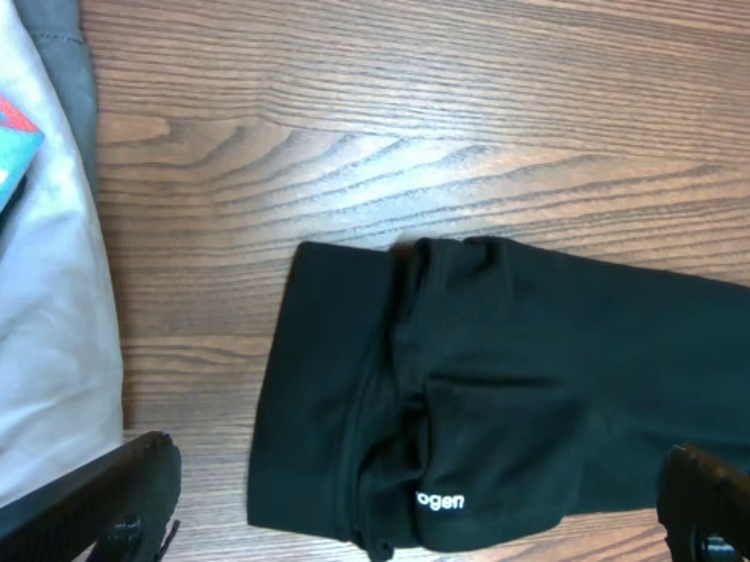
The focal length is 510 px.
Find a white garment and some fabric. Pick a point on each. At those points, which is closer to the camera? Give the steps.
White garment: pixel (22, 395), depth ≈ 22.5 cm
Fabric: pixel (499, 369), depth ≈ 33.6 cm
Compare the depths: 22.5 < 33.6
Answer: white garment
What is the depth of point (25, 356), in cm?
22.5
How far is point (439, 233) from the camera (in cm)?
32.6
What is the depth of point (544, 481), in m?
0.34
